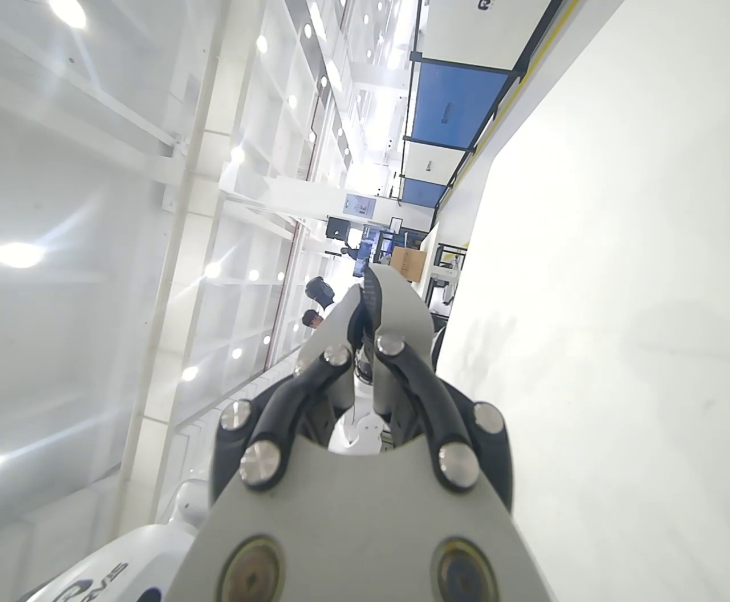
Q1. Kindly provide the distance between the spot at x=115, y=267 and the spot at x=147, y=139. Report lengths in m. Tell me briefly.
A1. ~1.35m

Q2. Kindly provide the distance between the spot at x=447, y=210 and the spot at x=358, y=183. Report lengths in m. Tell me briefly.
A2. ~2.01m

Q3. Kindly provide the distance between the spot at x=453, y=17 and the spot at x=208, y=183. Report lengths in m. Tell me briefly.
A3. ~2.79m

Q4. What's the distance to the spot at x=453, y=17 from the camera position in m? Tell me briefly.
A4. The camera is 2.05m from the spot at x=453, y=17.

